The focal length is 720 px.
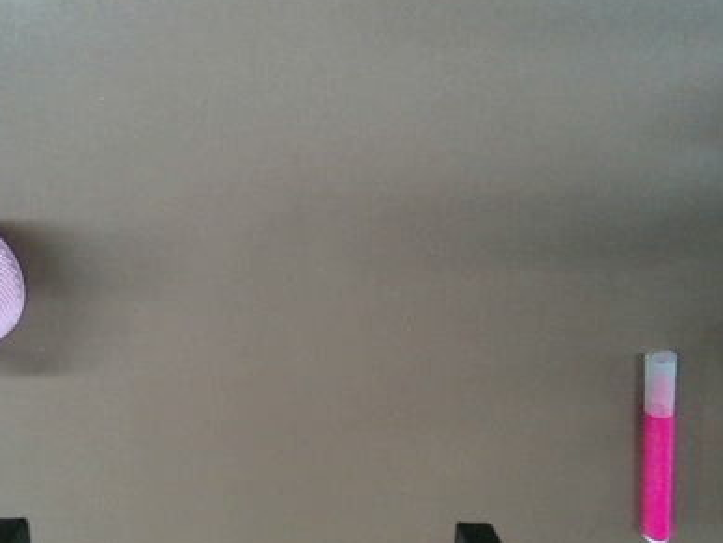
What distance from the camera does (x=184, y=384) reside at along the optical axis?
399mm

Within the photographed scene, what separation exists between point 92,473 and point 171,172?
0.199 metres

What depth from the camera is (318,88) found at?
33.8cm

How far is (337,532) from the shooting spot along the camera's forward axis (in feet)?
1.472

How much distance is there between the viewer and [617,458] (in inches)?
17.19

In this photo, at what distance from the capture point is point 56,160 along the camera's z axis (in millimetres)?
344

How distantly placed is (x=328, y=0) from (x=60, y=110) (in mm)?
136

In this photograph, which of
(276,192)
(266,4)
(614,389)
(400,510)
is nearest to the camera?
(266,4)

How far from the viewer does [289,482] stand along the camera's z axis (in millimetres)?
431

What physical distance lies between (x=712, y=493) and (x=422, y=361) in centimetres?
20.2

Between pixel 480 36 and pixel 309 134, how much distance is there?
0.292 ft

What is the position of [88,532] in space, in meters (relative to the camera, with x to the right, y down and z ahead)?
(-0.174, 0.167, 0.439)

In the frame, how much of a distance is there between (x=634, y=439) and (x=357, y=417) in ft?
0.531

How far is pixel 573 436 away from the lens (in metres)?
0.428

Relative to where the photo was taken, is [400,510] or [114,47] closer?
[114,47]

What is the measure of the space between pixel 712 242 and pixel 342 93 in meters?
0.203

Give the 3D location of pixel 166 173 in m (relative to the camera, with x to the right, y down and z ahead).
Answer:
(-0.097, -0.048, 0.350)

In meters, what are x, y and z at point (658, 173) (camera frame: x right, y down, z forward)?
(0.143, -0.047, 0.367)

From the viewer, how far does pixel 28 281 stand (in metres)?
0.368

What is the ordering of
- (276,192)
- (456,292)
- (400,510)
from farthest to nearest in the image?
(400,510)
(456,292)
(276,192)

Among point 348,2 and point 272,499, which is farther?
point 272,499

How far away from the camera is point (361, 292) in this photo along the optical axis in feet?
1.256

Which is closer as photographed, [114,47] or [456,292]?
[114,47]
